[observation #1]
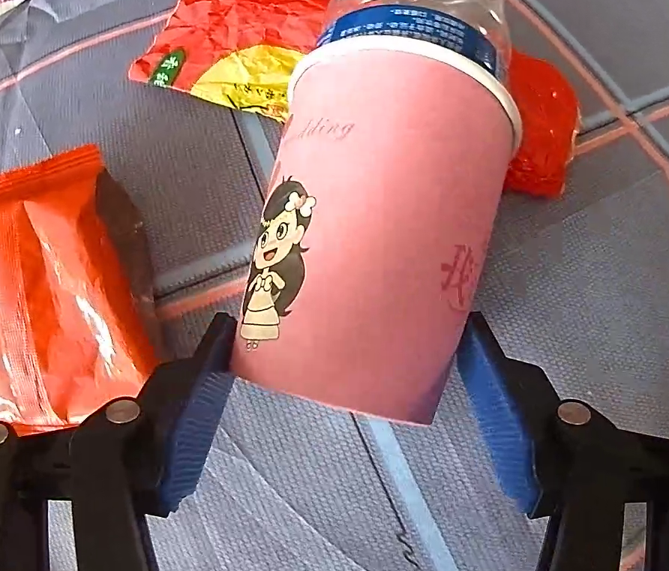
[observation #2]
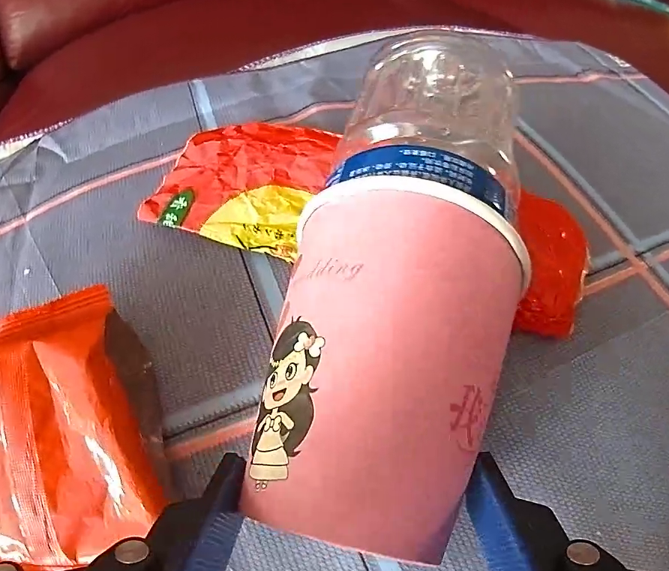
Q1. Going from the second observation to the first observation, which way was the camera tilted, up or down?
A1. Down

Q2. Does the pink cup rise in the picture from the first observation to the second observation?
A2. No

